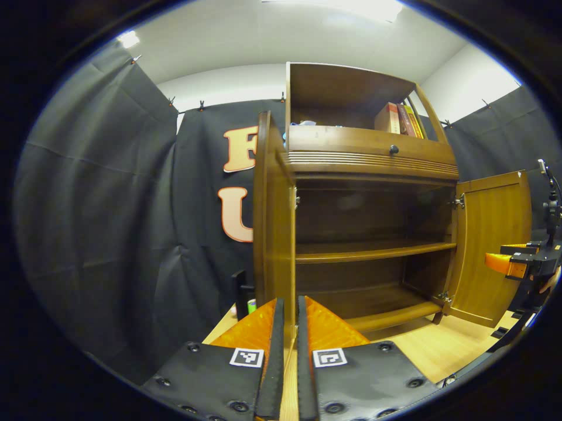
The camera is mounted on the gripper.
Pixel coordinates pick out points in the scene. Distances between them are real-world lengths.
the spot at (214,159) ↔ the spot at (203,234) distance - 26.6 centimeters
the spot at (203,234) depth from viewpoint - 54.2 centimeters
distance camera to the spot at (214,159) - 54.1 centimeters
